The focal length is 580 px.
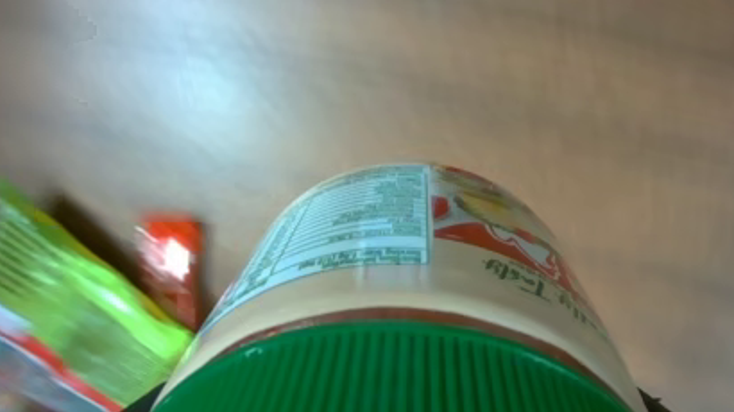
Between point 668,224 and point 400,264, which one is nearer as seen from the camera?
point 400,264

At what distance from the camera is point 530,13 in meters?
0.28

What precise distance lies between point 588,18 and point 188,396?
0.889 feet

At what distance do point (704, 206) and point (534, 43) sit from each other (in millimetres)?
113

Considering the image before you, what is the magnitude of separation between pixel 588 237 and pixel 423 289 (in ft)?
0.76

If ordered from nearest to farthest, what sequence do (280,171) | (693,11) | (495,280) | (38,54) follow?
(495,280)
(693,11)
(280,171)
(38,54)

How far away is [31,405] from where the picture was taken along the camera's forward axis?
32.9 cm

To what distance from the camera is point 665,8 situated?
0.27 metres

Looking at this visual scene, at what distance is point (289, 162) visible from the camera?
31.7 centimetres

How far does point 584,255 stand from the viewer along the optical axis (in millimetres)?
279

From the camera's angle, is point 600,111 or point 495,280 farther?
point 600,111

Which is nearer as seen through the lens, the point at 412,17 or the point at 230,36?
the point at 412,17

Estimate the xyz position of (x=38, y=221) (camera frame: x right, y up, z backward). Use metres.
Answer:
(-0.179, -0.008, -0.327)

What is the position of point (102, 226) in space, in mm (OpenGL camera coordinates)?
(-153, -12, -347)

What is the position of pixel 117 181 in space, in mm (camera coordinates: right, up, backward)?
(-144, 14, -344)

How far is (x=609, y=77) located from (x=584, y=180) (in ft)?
0.17

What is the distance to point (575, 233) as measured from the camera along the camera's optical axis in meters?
0.28

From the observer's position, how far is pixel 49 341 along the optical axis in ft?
1.08

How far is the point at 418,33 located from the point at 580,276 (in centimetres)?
14.8

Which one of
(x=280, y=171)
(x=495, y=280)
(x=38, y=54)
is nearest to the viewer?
(x=495, y=280)

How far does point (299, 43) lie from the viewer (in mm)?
314

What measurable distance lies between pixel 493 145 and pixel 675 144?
8.6cm

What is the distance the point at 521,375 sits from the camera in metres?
0.06
